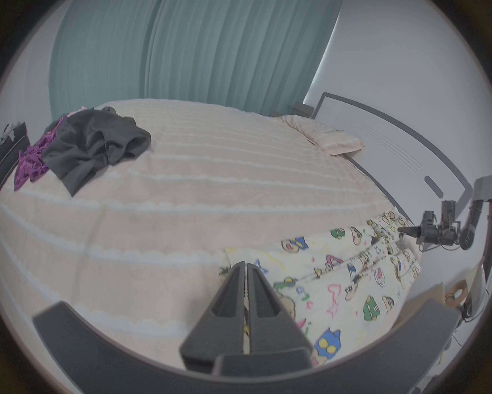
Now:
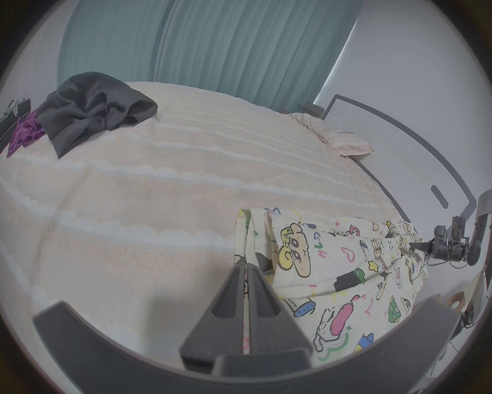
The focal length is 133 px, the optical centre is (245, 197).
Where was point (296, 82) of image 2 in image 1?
[284, 84]
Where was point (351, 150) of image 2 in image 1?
[341, 148]
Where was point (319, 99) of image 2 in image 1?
[308, 98]
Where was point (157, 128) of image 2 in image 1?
[153, 160]
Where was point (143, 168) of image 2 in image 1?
[146, 204]
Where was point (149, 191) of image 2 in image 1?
[154, 225]
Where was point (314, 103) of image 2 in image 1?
[304, 103]
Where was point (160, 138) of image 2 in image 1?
[156, 171]
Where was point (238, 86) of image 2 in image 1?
[227, 93]
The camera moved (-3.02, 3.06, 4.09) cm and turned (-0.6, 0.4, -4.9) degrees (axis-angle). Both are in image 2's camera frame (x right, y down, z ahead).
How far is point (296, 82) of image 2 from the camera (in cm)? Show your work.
Same point in image 1: (284, 84)
Lens distortion: too large to triangulate
Depth: about 114.5 cm
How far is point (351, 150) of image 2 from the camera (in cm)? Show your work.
Same point in image 1: (341, 148)
Lens distortion: too large to triangulate
Depth: about 70.0 cm
